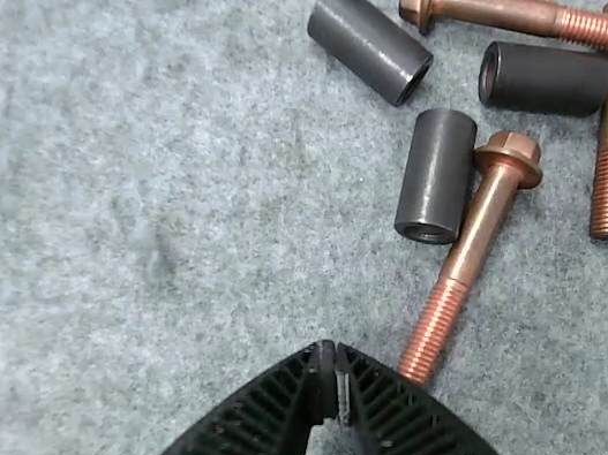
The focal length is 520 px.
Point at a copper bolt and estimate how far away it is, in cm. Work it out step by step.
Pixel: (505, 161)
Edge pixels: (401, 355), (525, 136)
Span in the image = √((525 − 401)² + (355 − 136)²) = 252 px
Physical span ≈ 6.7 cm
Depth = focal length × physical span ÷ span in the image = 520 × 6.7 ÷ 252 = 13.8 cm
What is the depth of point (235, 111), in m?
0.16
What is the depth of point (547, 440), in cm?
14.5
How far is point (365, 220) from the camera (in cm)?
15.4
